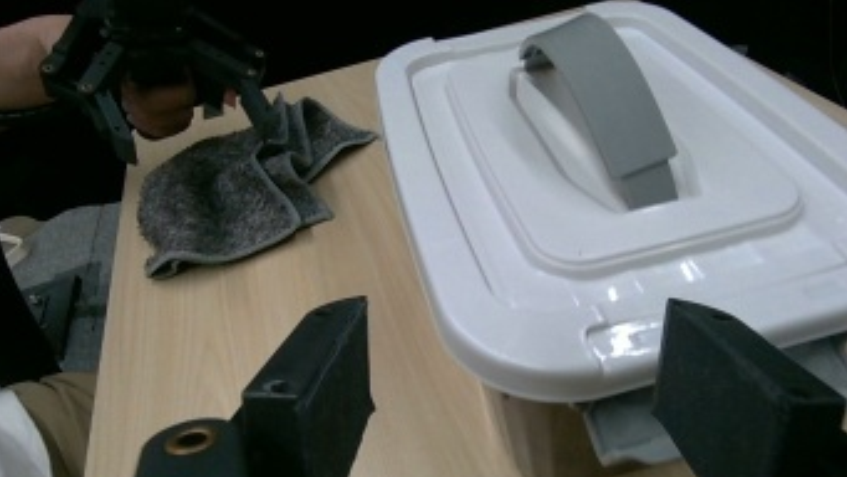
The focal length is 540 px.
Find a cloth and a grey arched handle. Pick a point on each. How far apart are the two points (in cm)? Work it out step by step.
Cloth: at (229, 199), depth ≈ 41.1 cm
Grey arched handle: at (579, 45), depth ≈ 19.2 cm
Gap in the image plane ≈ 22.0 cm
Depth gap = 41.1 − 19.2 = 21.9 cm
Total distance = √(gap in the image plane² + depth gap²) = √(22.0² + 21.9²) = 31.0 cm
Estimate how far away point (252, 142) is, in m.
0.46
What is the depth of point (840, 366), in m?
0.17
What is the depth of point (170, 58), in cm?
38.2
